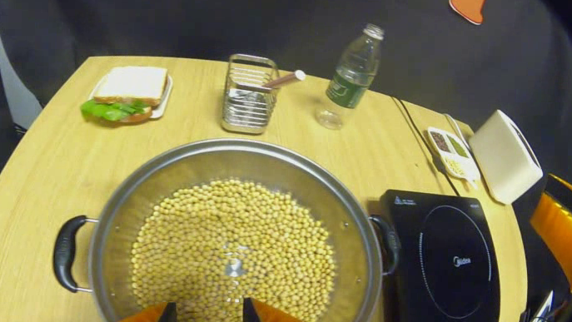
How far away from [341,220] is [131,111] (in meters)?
0.331

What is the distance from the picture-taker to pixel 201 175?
290mm

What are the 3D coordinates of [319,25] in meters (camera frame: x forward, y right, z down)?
(0.525, 0.097, -0.338)

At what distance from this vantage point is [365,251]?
259 mm

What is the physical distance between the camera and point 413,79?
60.3 cm

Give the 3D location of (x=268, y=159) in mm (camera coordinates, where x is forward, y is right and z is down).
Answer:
(302, -20, -2)

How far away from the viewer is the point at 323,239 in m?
0.302

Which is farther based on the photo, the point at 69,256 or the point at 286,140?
the point at 286,140

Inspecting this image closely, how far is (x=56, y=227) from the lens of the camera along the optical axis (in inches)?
8.47

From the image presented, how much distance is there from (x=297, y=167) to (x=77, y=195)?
27.6cm

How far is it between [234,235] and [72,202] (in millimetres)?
210

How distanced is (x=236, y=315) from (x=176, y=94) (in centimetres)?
41.5

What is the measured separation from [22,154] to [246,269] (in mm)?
380

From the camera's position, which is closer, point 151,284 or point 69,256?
point 69,256

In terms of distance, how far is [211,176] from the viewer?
301 mm

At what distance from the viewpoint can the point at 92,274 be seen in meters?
0.147

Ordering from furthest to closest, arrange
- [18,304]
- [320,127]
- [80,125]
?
[320,127] → [80,125] → [18,304]

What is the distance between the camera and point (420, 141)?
22.02 inches

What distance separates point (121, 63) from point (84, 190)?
38.1 centimetres

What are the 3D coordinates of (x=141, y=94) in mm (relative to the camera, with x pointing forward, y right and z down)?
(348, -211, -120)

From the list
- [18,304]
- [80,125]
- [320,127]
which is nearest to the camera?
[18,304]

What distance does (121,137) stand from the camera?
1.106 ft

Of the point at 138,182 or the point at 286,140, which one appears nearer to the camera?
the point at 138,182
